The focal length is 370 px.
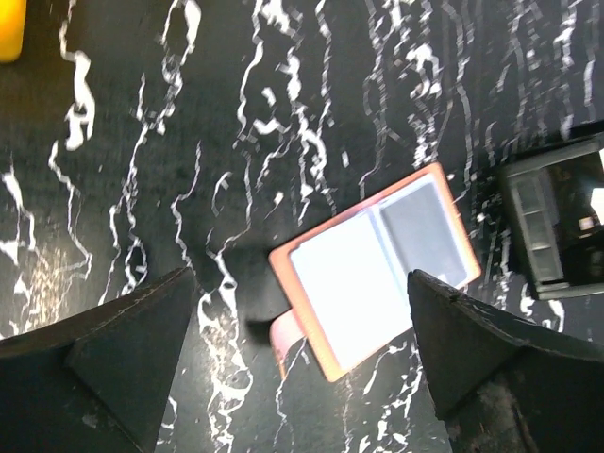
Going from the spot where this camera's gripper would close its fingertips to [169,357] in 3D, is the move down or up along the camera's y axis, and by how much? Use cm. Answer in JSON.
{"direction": "down", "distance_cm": 2.3}

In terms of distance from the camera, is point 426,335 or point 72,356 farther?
point 426,335

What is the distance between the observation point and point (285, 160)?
250 mm

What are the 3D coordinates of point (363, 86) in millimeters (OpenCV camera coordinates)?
(45, -108, 275)

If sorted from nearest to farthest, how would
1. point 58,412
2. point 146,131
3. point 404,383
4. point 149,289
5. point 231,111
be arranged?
1. point 58,412
2. point 149,289
3. point 146,131
4. point 231,111
5. point 404,383

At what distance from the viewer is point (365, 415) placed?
0.900 feet

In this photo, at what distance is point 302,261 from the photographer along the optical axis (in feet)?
0.816

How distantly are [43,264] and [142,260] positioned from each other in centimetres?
4.9

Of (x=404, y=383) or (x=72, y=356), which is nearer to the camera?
(x=72, y=356)

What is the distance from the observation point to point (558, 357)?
64 millimetres

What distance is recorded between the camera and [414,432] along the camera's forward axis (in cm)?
29.3

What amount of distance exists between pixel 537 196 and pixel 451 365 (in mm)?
244

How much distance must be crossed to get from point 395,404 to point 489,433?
223 mm

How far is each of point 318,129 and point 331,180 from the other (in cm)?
3.7

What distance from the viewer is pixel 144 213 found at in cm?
21.4

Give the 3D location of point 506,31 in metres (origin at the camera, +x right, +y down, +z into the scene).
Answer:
(0.189, -0.185, 0.339)

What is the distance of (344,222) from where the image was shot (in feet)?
0.853

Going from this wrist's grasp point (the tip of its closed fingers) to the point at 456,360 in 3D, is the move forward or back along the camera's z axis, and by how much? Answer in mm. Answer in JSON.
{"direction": "back", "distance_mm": 48}

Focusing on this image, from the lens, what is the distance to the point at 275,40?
0.812 feet

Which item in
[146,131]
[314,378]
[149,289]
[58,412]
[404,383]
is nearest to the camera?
[58,412]

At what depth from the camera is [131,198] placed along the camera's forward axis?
0.694 feet

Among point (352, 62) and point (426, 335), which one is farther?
point (352, 62)

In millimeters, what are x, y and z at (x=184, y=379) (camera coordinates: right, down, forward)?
(-72, 91, 222)

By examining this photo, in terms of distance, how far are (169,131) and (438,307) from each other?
18.2 centimetres

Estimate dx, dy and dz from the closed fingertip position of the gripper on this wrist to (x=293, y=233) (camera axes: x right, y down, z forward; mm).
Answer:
(-5, -17, 102)

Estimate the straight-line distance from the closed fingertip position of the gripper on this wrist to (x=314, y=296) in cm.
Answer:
10.7

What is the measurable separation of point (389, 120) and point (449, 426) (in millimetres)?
229
